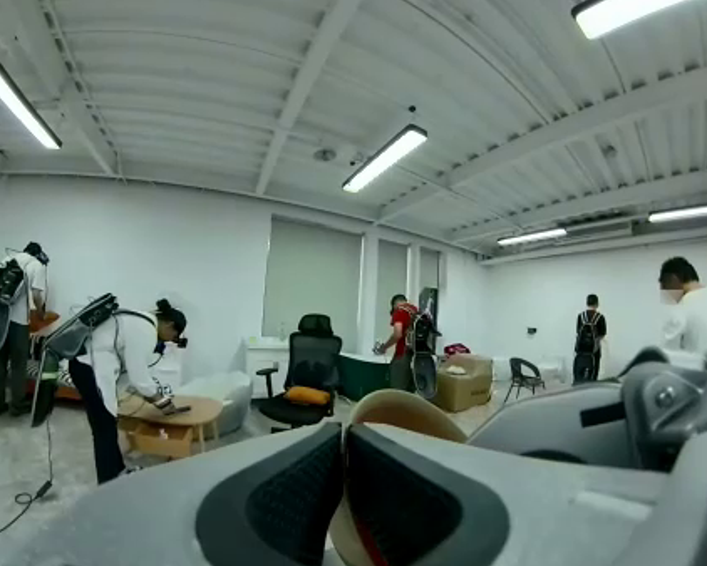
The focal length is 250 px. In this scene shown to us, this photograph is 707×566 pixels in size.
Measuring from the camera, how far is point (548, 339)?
4018 millimetres

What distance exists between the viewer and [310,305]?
3.590m

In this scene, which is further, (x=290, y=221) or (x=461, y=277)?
(x=461, y=277)

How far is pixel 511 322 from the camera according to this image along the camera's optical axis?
15.392 ft

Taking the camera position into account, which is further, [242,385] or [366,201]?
[366,201]

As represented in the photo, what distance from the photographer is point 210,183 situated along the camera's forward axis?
9.165ft

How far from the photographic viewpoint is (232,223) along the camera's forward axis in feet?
10.038

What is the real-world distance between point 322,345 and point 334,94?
2.102m

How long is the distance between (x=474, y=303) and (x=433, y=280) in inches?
46.00

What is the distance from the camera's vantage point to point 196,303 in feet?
8.950

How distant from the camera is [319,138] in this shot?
204.8 centimetres

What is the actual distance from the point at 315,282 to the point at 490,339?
395.8 cm

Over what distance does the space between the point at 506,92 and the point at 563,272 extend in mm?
3833

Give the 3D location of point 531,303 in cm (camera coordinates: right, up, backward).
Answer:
(348.5, -37.4, -438.5)

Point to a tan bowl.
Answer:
[399, 419]

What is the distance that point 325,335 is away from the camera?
2.254 m

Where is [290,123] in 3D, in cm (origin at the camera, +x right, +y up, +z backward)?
(-49.6, 130.3, -184.0)
